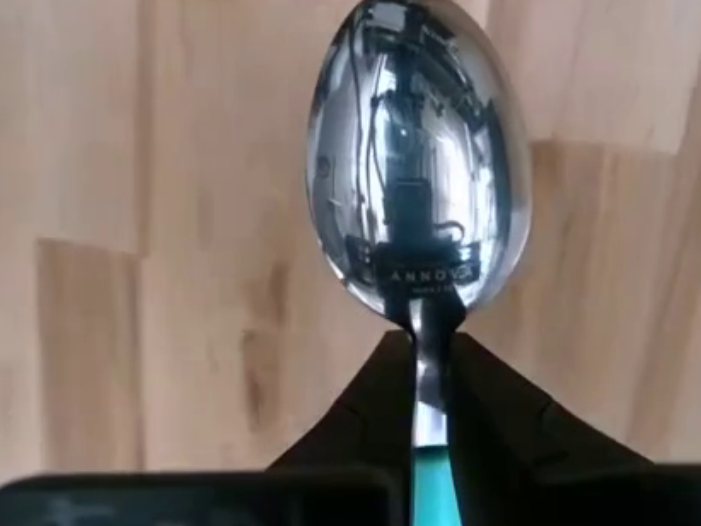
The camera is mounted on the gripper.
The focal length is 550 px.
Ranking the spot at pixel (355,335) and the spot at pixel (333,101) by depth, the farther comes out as the spot at pixel (355,335).
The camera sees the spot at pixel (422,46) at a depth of 9 cm.
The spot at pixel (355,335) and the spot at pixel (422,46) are 8 cm apart.
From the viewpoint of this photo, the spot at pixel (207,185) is 15 cm away.
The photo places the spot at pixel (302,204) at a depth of 15 cm.
